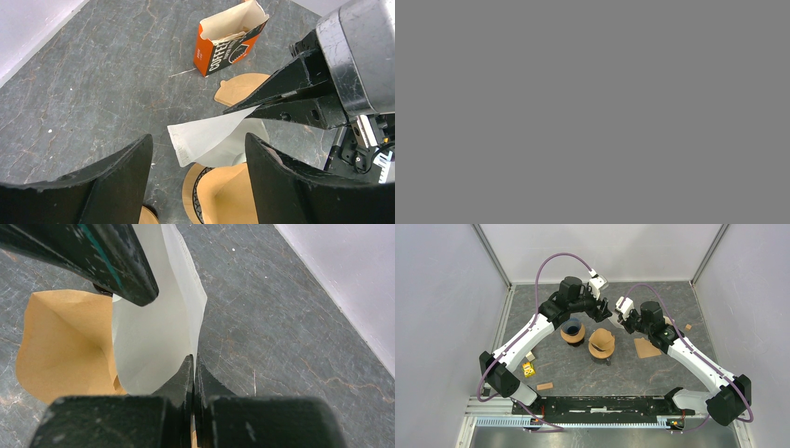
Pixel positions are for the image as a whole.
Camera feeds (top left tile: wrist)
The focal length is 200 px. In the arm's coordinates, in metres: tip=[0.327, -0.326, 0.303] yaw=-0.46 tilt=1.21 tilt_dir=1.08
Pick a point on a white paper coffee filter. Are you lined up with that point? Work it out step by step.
White paper coffee filter: at (209, 137)
Going straight down, the gripper lands at: (190, 165)
Error right in the image ~ 0.013 m
Error up in the image ~ 0.008 m
Image right, in the arm's axes = (cos(yaw), sin(yaw)) = (cos(-0.46), sin(-0.46)) = (0.896, -0.444)
Image up, in the arm's axes = (-sin(yaw), cos(yaw)) = (0.444, 0.896)
Move = error right * image right + error up * image up = 0.013 * (0.896, -0.444) + 0.008 * (0.444, 0.896) = (0.015, 0.001) m
Goal = tip + move = (0.327, -0.326) + (0.015, 0.001) = (0.342, -0.325) m
Length of the move = sqrt(0.015**2 + 0.001**2) = 0.015 m
Lined up (within 0.02 m)? 0.015 < 0.02, so yes
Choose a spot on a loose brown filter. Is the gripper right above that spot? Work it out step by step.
Loose brown filter: at (237, 88)
Going straight down, the gripper lands at: (190, 165)
Error right in the image ~ 0.112 m
Error up in the image ~ 0.178 m
Image right, in the arm's axes = (cos(yaw), sin(yaw)) = (cos(-0.46), sin(-0.46)) = (0.896, -0.444)
Image up, in the arm's axes = (-sin(yaw), cos(yaw)) = (0.444, 0.896)
Move = error right * image right + error up * image up = 0.112 * (0.896, -0.444) + 0.178 * (0.444, 0.896) = (0.179, 0.110) m
Goal = tip + move = (0.327, -0.326) + (0.179, 0.110) = (0.506, -0.216) m
Length of the move = sqrt(0.179**2 + 0.110**2) = 0.210 m
Lined up (within 0.02 m)? 0.210 >= 0.02, so no
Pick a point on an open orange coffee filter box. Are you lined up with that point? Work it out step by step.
Open orange coffee filter box: at (228, 42)
Going straight down, the gripper lands at: (190, 165)
Error right in the image ~ 0.067 m
Error up in the image ~ 0.215 m
Image right, in the arm's axes = (cos(yaw), sin(yaw)) = (cos(-0.46), sin(-0.46)) = (0.896, -0.444)
Image up, in the arm's axes = (-sin(yaw), cos(yaw)) = (0.444, 0.896)
Move = error right * image right + error up * image up = 0.067 * (0.896, -0.444) + 0.215 * (0.444, 0.896) = (0.155, 0.163) m
Goal = tip + move = (0.327, -0.326) + (0.155, 0.163) = (0.482, -0.163) m
Length of the move = sqrt(0.155**2 + 0.163**2) = 0.225 m
Lined up (within 0.02 m)? 0.225 >= 0.02, so no
